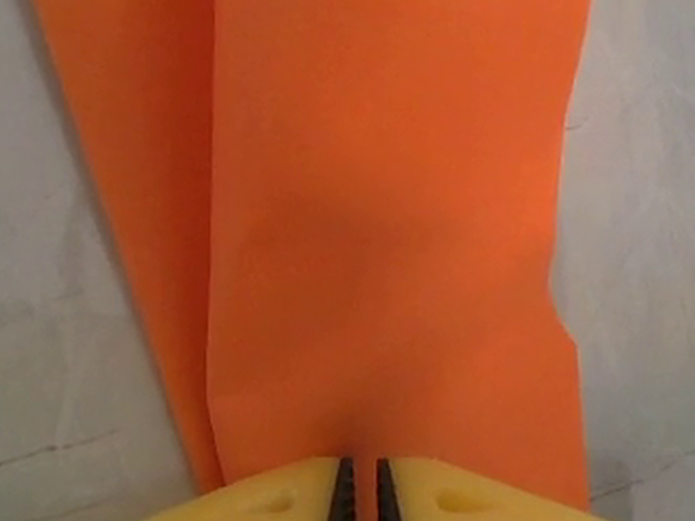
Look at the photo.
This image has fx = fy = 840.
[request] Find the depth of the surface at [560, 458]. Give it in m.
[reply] 0.118
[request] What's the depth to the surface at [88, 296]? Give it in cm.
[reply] 8.0
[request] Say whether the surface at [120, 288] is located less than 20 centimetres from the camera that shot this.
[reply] yes
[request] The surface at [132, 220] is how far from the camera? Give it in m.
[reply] 0.080
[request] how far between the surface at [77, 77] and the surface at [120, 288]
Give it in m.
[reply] 0.020
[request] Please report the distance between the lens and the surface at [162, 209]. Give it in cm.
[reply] 8.2
